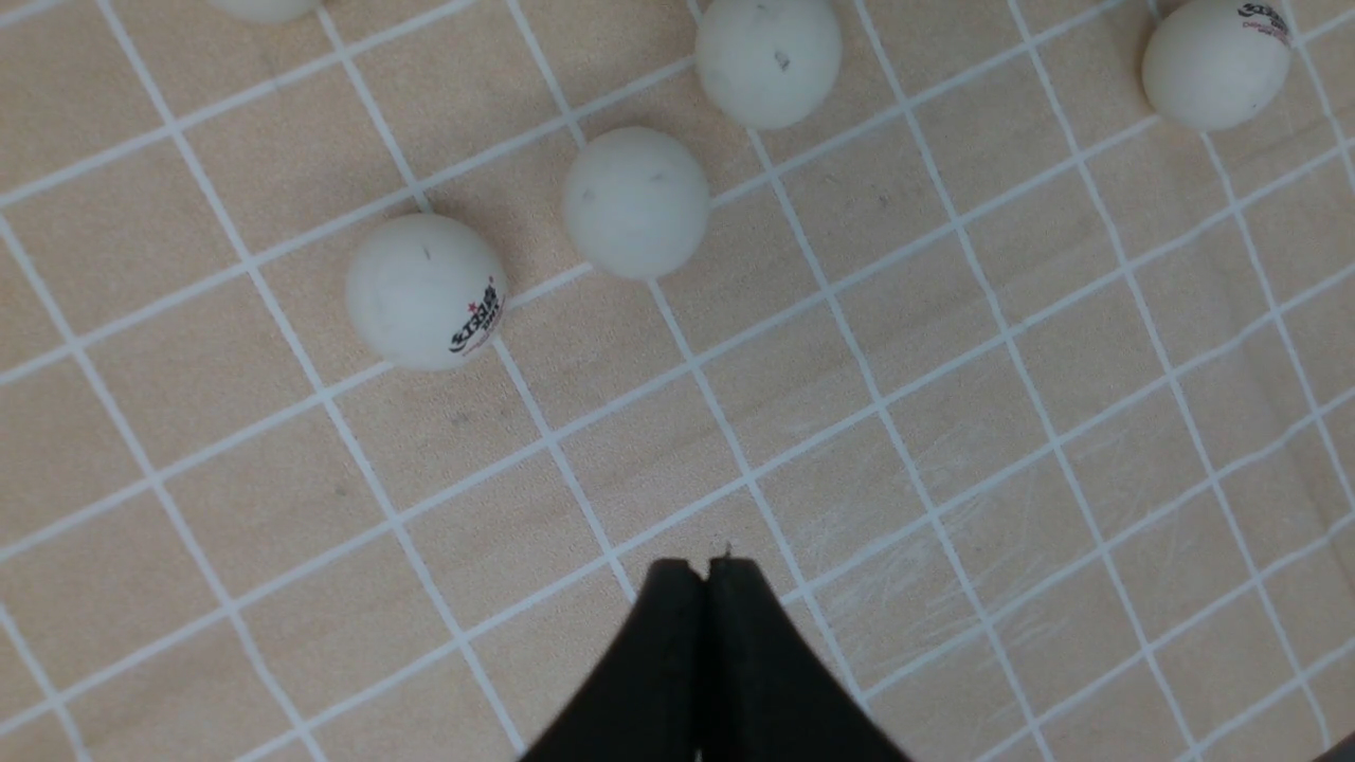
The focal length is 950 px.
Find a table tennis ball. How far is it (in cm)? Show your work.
Position in the image: (426, 273)
Edges: (369, 236), (479, 347)
Size in pixels = √((479 - 369)² + (347 - 236)²) = 156 px
Physical size ≈ 3.7 cm
Distance from the camera = focal length × physical size / size in pixels = 950 × 3.7 / 156 = 22.5 cm
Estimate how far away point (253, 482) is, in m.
0.26
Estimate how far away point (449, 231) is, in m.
0.24
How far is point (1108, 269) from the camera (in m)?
0.31
